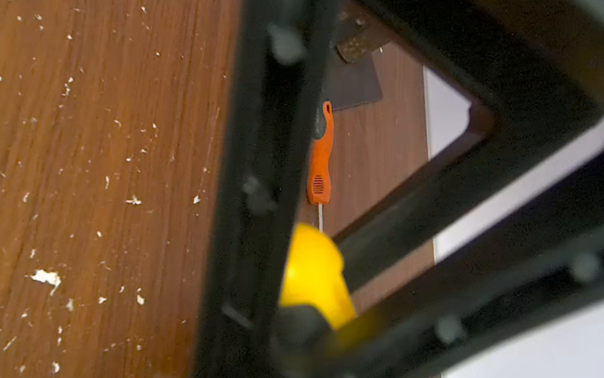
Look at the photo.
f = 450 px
Prompt: Along the viewing direction, how far away is pixel x=393, y=222?
a) 49 millimeters b) 98 millimeters c) 70 millimeters
Response: b)

Prompt: Along the viewing direction, how far away is pixel x=134, y=258?
a) 289 millimeters b) 155 millimeters c) 45 millimeters d) 83 millimeters
Response: a)

Prompt: Along the viewing direction, how far away is pixel x=39, y=38?
a) 473 millimeters b) 278 millimeters c) 163 millimeters
Response: b)

Prompt: Along the viewing direction, how far away is pixel x=65, y=237?
a) 256 millimeters b) 133 millimeters
Response: a)

Prompt: Along the viewing direction, how far away is pixel x=33, y=46?
a) 273 millimeters b) 189 millimeters c) 395 millimeters
Response: a)

Prompt: Along the viewing direction, how far away is pixel x=91, y=109?
a) 565 millimeters b) 294 millimeters
Response: b)

